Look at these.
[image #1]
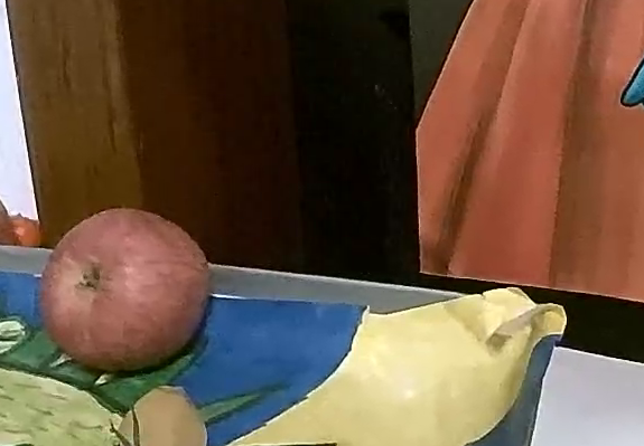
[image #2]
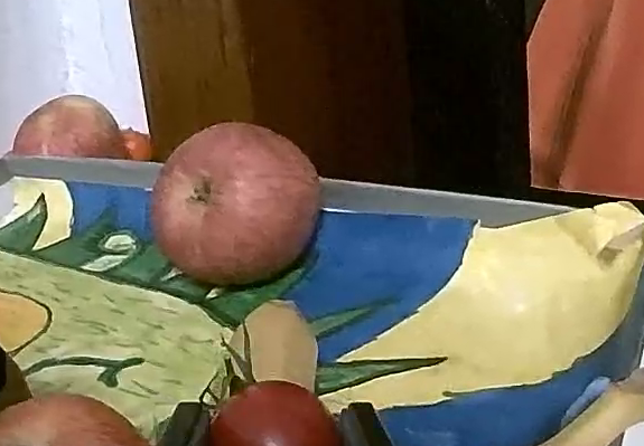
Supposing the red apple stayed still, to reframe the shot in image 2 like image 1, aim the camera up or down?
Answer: up
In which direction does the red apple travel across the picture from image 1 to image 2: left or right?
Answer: right
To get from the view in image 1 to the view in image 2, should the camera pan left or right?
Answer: left
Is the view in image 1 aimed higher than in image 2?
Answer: yes
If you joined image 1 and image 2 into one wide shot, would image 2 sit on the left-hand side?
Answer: yes
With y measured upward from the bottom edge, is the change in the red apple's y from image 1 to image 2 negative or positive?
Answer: positive
